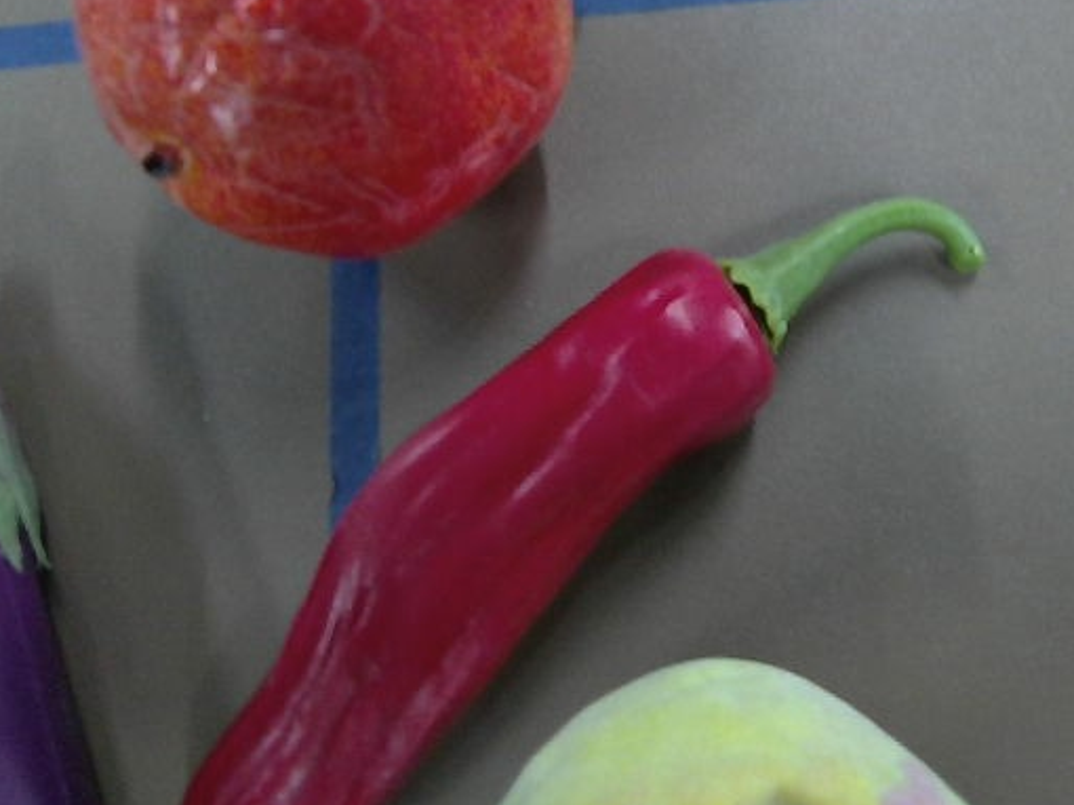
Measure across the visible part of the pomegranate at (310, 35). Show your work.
Physical span: about 7.4 cm
Opposite edges: (78, 35), (571, 35)
Apparent span = 571 - 78 = 493 px
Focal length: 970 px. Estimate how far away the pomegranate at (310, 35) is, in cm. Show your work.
Distance = focal length * physical span / apparent span = 970 * 7.4 / 493 = 14.6 cm
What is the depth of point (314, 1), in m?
0.133
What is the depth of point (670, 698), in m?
0.134
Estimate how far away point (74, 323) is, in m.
0.200
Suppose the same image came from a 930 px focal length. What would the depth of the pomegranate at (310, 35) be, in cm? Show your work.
Distance = focal length * physical span / apparent span = 930 * 7.4 / 493 = 14.0 cm
